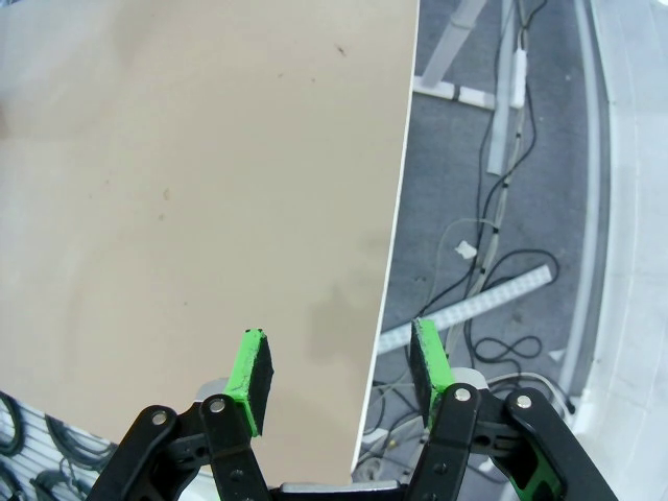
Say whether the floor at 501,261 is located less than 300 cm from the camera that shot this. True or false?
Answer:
true
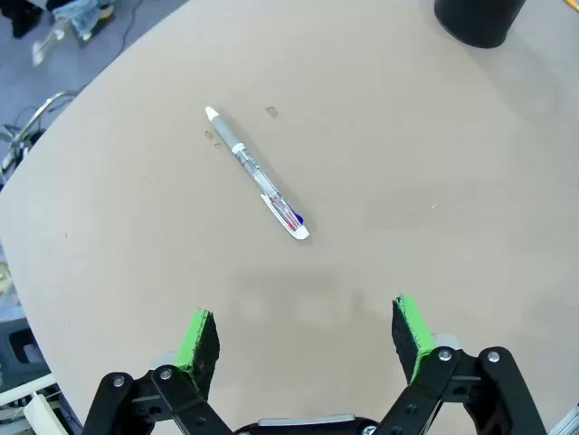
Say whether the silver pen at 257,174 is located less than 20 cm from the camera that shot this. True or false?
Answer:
false
